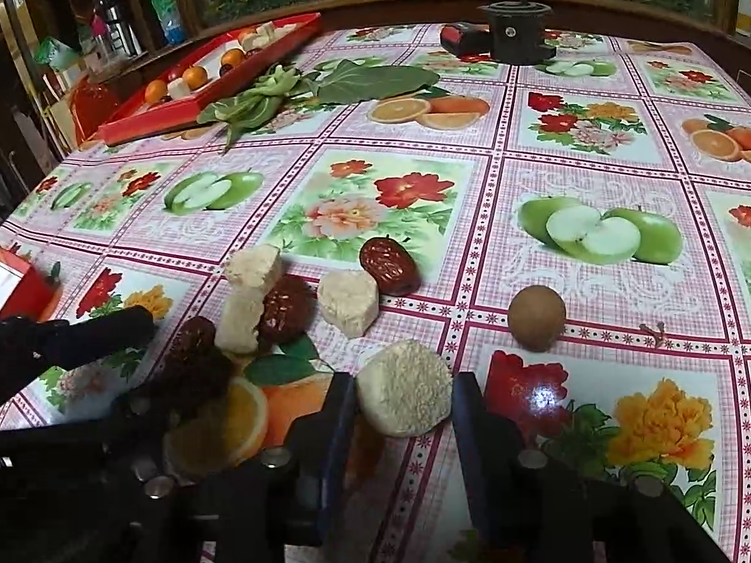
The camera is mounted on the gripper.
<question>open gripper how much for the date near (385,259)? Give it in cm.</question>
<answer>My estimate is 1.5 centimeters.</answer>
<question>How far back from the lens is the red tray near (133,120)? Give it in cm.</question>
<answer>29.0 centimeters from the camera.</answer>
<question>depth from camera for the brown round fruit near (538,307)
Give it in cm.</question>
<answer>11.0 centimeters.</answer>
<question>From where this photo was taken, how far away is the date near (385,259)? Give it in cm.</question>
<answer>It's about 13.5 centimeters away.</answer>
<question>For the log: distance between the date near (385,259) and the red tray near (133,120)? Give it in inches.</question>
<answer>13.0 inches or so.</answer>
